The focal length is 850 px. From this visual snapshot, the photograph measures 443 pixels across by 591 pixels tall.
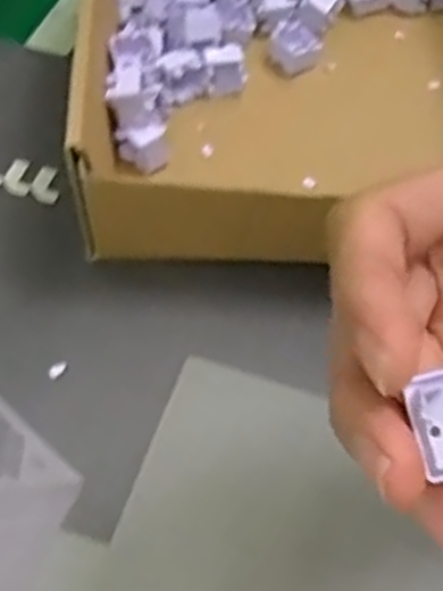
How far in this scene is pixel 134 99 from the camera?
366mm

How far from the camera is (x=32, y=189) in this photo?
1.272 ft

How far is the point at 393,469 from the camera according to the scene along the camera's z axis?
0.149 meters

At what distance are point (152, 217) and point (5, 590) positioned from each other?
0.138 meters

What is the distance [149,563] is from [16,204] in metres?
0.171

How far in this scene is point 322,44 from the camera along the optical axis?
426mm

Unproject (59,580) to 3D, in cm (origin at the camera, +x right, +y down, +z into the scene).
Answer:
(-5.4, 9.4, 29.5)

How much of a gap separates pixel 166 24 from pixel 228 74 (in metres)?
0.041

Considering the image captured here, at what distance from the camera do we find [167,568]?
29.5cm

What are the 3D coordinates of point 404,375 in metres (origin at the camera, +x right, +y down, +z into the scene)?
(0.033, 0.014, 0.151)

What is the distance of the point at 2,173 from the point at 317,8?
18.0cm

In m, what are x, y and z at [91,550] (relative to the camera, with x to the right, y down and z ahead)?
(-0.044, 0.086, 0.300)

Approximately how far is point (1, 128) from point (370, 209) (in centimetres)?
27.0

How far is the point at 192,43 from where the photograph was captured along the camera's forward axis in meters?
0.406

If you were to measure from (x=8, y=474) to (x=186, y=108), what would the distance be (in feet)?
0.631

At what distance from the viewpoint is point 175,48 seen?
41.5 centimetres

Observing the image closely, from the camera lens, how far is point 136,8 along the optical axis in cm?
41.2

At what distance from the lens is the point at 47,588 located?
11.56 inches
